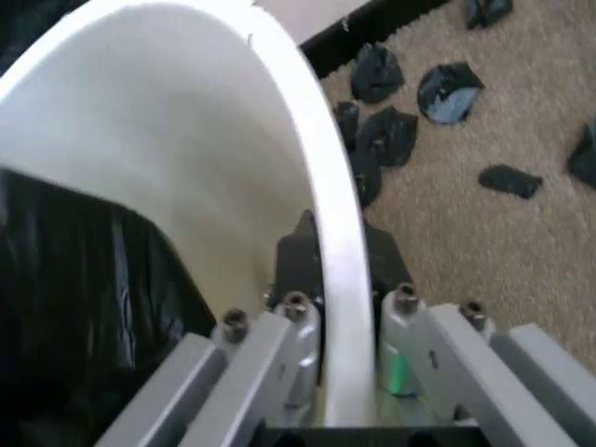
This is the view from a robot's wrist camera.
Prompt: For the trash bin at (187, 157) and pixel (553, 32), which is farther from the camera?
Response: pixel (553, 32)

